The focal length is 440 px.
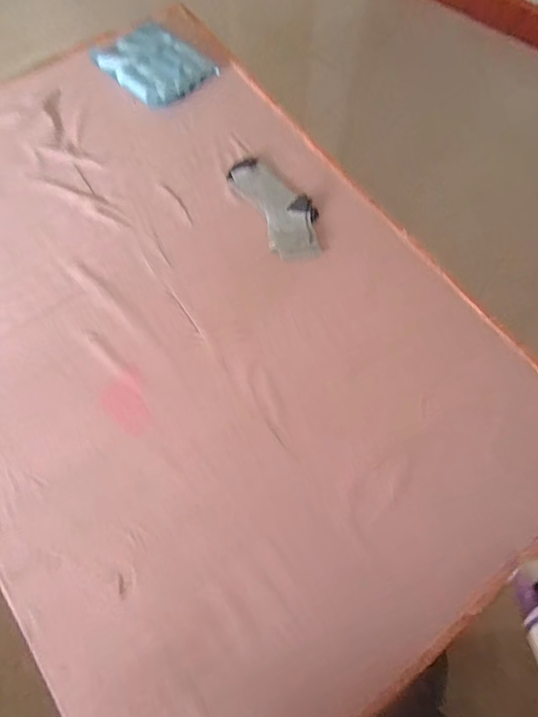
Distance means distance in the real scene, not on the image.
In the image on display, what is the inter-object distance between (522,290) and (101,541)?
69.93 inches

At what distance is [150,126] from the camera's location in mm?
1012

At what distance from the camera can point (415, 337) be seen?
2.833 feet

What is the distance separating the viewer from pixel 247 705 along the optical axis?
644 mm

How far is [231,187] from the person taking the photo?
3.140 feet

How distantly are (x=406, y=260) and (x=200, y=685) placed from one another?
821mm

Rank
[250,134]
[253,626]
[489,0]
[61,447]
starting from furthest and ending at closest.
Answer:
[489,0] → [250,134] → [61,447] → [253,626]

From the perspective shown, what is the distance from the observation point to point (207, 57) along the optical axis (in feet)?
3.445

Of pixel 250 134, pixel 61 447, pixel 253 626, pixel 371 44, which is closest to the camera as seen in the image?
pixel 253 626

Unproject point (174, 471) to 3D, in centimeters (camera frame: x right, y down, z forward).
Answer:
(-15.9, 19.1, 73.6)

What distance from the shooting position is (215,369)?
80.6cm

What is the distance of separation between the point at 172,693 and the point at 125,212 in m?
0.860

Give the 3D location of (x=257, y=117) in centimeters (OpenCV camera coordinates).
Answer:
(-2.7, -56.2, 102.3)

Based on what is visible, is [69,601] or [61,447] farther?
[61,447]

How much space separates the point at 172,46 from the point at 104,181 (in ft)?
1.251

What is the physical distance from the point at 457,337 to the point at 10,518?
858 mm

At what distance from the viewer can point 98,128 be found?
1.003 meters

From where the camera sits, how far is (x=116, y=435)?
76.3cm

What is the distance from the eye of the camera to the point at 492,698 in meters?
0.957

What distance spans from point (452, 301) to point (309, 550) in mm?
541

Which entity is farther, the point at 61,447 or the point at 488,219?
the point at 488,219

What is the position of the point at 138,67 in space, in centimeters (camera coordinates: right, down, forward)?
(-30.2, -67.2, 101.2)

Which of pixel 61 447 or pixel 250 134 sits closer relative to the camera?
pixel 61 447
